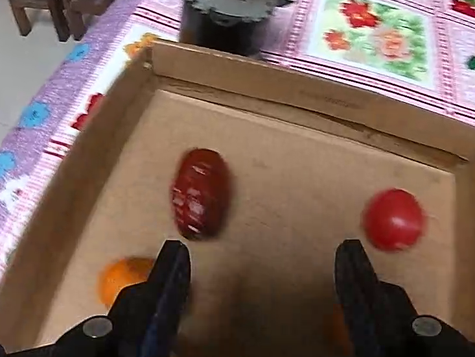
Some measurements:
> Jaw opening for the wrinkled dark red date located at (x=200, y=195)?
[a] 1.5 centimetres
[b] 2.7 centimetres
[b] 2.7 centimetres
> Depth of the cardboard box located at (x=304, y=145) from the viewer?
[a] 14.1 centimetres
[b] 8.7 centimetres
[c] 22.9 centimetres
[c] 22.9 centimetres
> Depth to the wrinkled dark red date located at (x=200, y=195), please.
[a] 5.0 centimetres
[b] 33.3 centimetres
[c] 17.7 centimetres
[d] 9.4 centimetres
[c] 17.7 centimetres
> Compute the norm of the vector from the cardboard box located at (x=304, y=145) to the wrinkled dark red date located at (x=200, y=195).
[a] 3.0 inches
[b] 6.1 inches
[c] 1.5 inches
[a] 3.0 inches
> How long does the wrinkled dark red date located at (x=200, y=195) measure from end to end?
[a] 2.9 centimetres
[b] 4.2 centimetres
[b] 4.2 centimetres
